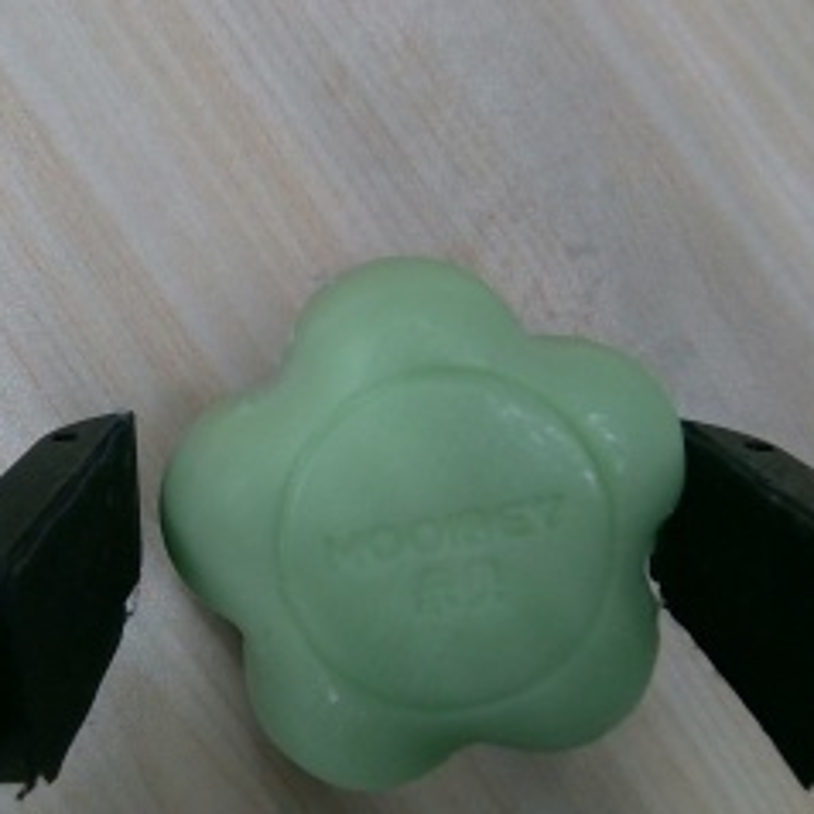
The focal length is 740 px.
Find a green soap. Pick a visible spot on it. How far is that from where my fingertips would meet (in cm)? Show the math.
Where the fingertips would meet: at (381, 460), depth ~ 11.2 cm
Green soap: at (422, 494), depth ~ 8.2 cm
Ahead = object depth - fingertip depth = 8.2 - 11.2 = -3.0 cm
Right of the fingertips ~ 0.2 cm
Down from the fingertips ~ 0.2 cm
Distance = sqrt(ahead**2 + right**2 + down**2) = sqrt((-3.0)**2 + 0.2**2 + 0.2**2) = 3.0 cm
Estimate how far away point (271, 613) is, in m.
0.083
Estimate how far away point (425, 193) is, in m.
0.116
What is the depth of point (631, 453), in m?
0.086
